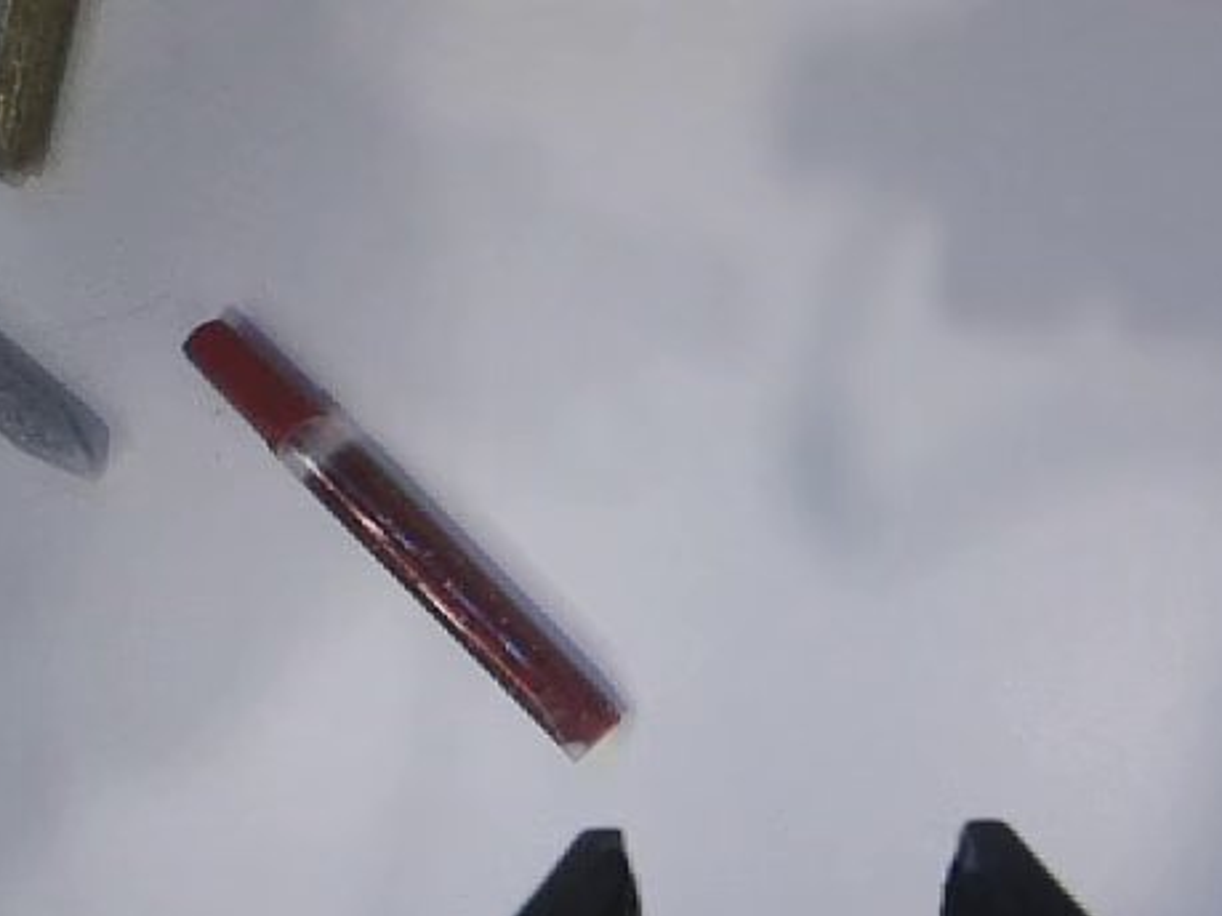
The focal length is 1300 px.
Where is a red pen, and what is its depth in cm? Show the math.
Position in the image: (403, 531)
Opposite edges: (206, 325), (606, 735)
Span in the image = sqrt((606 - 206)**2 + (735 - 325)**2) = 573 px
Physical span ~ 13.0 cm
Depth = focal length * physical span / span in the image = 1300 * 13.0 / 573 = 29.5 cm
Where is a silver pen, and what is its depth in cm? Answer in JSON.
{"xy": [19, 387], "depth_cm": 32.3}
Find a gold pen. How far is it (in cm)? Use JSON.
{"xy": [25, 83], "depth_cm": 30.1}
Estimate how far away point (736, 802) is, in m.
0.296
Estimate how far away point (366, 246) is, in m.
0.293
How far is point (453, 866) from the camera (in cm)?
32.3
